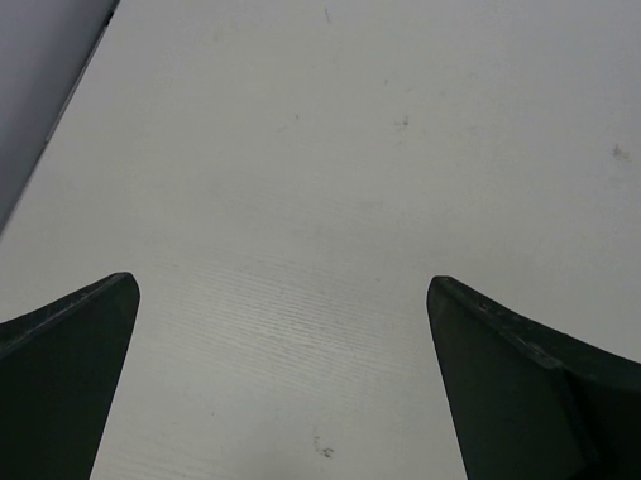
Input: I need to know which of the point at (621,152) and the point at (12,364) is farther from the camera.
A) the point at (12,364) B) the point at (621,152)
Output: B
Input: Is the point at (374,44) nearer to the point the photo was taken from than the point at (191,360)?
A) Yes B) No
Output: B
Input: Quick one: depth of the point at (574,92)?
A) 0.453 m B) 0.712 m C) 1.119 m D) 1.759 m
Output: A
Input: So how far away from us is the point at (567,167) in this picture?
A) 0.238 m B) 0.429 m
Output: B
